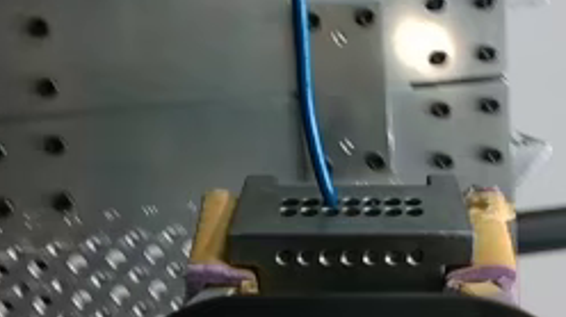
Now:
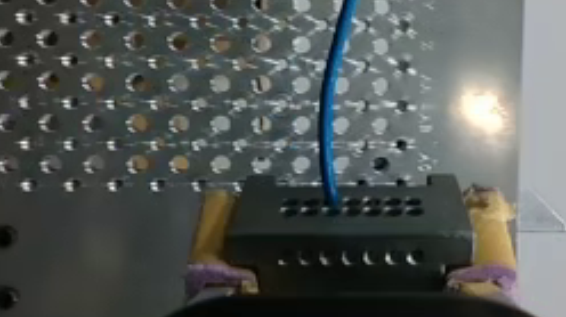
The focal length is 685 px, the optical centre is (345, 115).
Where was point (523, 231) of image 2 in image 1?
[510, 7]
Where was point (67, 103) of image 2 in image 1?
out of view
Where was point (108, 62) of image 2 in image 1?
out of view
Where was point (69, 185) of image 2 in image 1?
out of view
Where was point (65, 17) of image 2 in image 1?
out of view
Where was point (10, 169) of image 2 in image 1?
out of view
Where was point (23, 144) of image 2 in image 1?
out of view
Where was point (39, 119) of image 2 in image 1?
out of view
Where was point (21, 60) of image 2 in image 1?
out of view
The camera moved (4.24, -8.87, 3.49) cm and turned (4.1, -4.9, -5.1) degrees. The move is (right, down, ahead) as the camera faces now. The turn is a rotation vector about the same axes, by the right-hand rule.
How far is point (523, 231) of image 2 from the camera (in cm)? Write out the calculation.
Same point in image 1: (510, 7)
Lens distortion: small
Corrected for the turn = (510, 7) rotated by (-4.1, 4.9, 5.1) degrees = (579, 73)
Disparity in y = 73 - 231 = -158 px
Pixels from centre = 73 - 115 = -42 px
Depth = (focal length × move down - pixels from centre × move ahead) / disparity = (685 × (-8.87) - (-42) × 3.49) / (-158) = (-6075.95 - (-146.58)) / (-158) = -5929.37 / (-158) = 37.5 cm
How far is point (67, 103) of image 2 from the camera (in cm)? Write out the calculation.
Same point in image 1: out of view, so can't triangulate
Depth ≈ 32.9 cm
